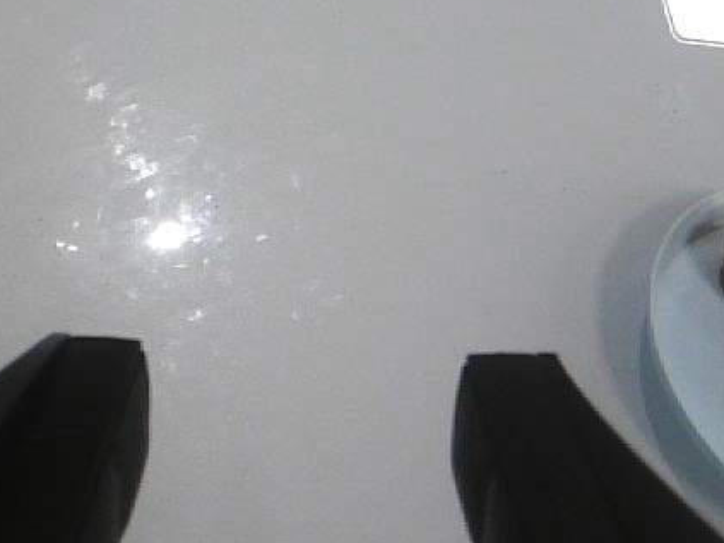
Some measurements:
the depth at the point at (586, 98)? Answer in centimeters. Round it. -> I'd say 48 centimeters.
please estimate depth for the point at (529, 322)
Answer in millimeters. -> 407 millimeters, roughly.
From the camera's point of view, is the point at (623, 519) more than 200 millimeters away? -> No
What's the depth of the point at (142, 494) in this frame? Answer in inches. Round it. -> Approximately 13 inches.
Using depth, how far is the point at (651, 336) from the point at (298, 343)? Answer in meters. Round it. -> It comes to 0.16 meters.
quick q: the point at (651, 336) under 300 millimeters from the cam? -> No
